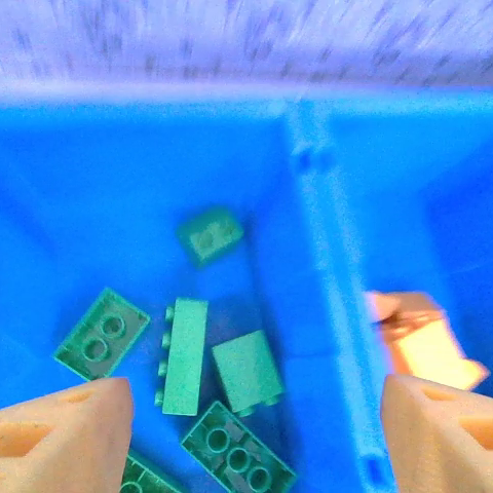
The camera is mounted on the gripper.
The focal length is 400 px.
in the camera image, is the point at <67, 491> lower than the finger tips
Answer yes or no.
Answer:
yes
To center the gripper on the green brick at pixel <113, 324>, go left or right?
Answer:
left
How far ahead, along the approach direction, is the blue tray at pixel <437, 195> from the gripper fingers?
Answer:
231 mm
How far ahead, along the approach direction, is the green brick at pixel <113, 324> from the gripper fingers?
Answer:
126 mm
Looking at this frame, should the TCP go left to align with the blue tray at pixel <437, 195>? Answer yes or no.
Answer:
no
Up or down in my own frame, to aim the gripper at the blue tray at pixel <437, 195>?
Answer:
down
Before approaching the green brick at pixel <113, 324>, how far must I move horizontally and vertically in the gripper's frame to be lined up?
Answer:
left by 83 mm / down by 72 mm
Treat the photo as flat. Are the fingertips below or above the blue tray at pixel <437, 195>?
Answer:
below
